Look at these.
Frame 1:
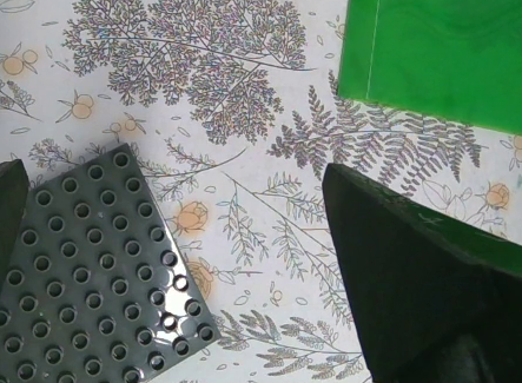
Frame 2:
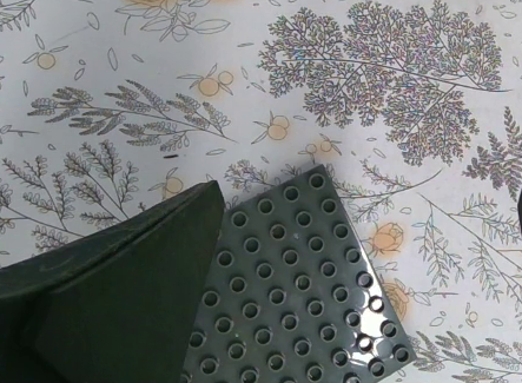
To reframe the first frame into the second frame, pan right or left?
Left
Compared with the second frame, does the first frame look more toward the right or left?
Right
